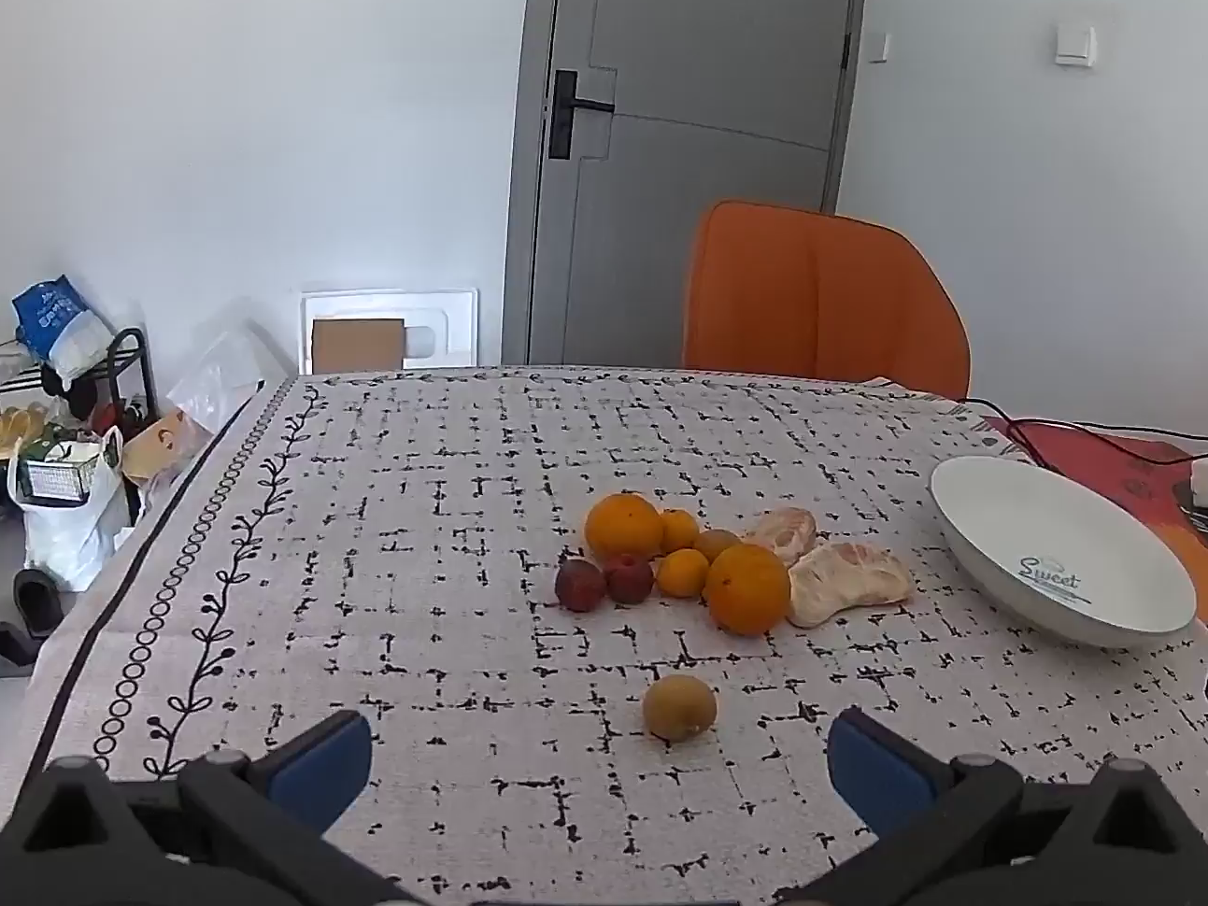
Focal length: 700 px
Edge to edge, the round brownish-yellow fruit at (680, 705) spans 2.9 centimeters.
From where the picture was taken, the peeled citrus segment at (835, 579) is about 34.9 centimeters away.
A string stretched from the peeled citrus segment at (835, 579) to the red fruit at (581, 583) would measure 13.4 centimeters.
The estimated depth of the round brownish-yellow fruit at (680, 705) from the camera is 25.9 centimeters.
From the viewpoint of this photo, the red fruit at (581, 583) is 32.1 centimeters away.
